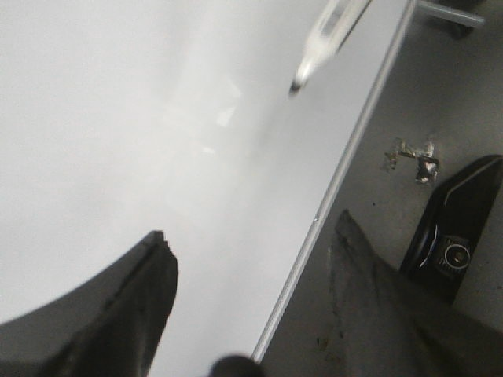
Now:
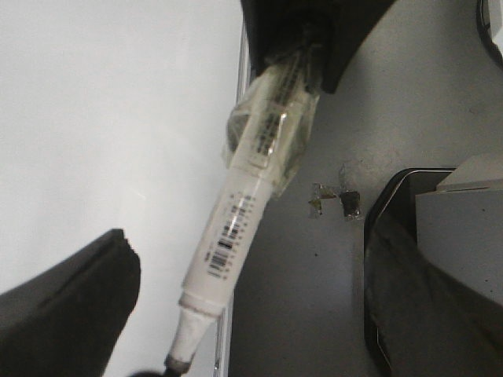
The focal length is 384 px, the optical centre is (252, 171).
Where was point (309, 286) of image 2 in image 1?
hidden
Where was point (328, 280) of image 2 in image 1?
[377, 230]
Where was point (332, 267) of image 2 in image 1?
[385, 220]
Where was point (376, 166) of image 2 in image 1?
[467, 142]
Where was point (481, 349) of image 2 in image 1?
on the gripper
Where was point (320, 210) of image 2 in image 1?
[393, 165]
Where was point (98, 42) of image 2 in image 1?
out of view
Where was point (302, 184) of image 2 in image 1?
[386, 135]
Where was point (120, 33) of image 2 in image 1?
out of view
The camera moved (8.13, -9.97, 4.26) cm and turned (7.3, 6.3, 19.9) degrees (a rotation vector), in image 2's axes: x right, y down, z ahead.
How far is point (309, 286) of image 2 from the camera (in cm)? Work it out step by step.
In image 1: hidden, so can't triangulate
Depth by eye ≈ 102.0 cm
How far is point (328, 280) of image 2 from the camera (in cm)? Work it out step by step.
In image 1: (377, 230)
Lens distortion: small
Corrected for the turn = (377, 230) rotated by (-7.3, -6.3, -19.9) degrees = (355, 239)
Disparity in y = 239 - 280 = -41 px
Pixels from centre = 239 - 171 = 68 px
Depth = (focal length × move down - pixels from centre × move ahead) / disparity = (384 × (-9.97) - 68 × 4.26) / (-41) = (-3828.48 - 289.68) / (-41) = -4118.16 / (-41) = 100.4 cm
